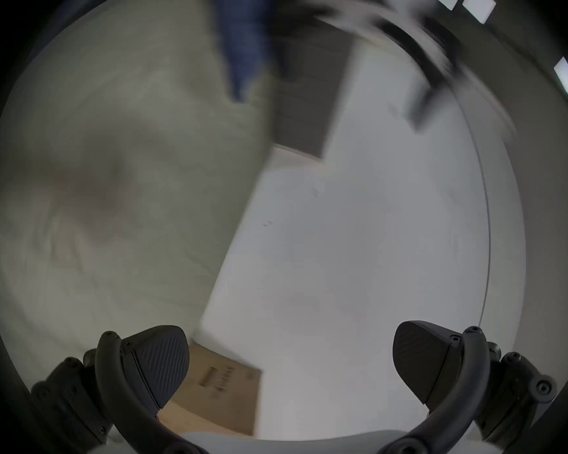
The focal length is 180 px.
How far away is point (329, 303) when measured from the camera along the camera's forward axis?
1.103 meters

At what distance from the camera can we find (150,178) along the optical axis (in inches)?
12.33

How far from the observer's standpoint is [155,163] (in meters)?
0.308

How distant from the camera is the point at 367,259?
1230mm

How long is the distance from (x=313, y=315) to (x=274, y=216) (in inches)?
27.51

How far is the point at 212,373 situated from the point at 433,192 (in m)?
2.489

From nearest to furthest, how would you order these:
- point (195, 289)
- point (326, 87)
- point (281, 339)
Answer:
point (326, 87) < point (195, 289) < point (281, 339)

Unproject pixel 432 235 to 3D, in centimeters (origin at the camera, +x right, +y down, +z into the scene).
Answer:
(142.9, 6.7, 139.9)

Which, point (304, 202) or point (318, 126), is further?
point (304, 202)

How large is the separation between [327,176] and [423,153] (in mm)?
1488

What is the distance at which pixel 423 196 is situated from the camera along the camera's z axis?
1.513 metres

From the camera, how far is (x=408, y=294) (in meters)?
1.192

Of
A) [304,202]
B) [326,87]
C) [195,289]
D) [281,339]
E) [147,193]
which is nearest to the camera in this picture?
[147,193]

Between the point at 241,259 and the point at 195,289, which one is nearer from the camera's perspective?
the point at 195,289

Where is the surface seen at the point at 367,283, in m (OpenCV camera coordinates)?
(0.590, 0.397, 1.177)

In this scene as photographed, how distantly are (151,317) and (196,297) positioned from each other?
0.498m

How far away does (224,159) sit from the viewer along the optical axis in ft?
2.020

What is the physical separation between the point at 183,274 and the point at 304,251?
751 mm

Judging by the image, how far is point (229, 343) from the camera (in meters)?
0.954

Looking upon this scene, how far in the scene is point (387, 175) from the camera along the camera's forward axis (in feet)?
4.930

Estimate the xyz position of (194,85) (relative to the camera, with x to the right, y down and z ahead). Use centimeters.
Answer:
(-19.1, -29.9, 28.6)

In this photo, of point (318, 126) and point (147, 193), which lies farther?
point (318, 126)

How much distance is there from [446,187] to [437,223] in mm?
658
